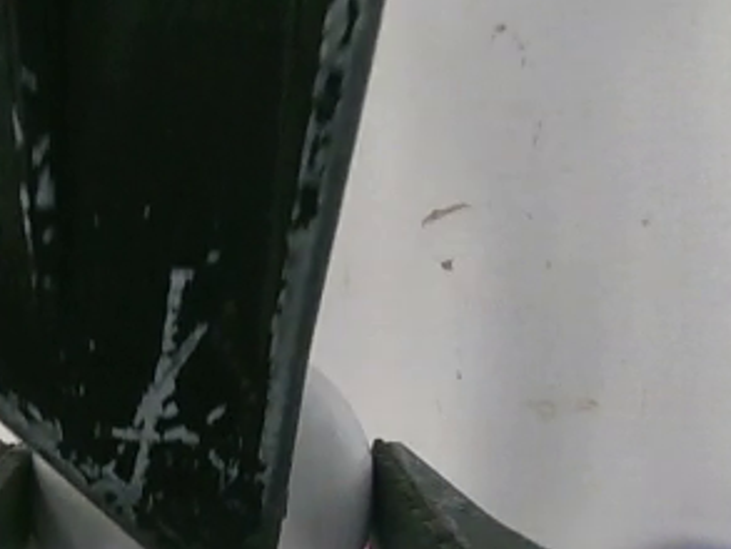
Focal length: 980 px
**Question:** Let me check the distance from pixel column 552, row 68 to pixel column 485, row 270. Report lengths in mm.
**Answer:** approx 62 mm

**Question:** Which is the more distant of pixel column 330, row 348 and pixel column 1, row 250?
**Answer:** Pixel column 330, row 348 is further.

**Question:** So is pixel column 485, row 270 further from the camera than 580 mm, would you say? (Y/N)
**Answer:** N

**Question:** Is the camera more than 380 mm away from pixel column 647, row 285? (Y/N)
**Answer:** N

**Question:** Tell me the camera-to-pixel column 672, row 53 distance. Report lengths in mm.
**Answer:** 286 mm.

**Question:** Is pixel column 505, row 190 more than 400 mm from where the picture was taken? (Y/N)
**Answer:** N

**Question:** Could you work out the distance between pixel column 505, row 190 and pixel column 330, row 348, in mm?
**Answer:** approx 79 mm

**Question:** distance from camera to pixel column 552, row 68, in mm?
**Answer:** Maybe 302 mm.

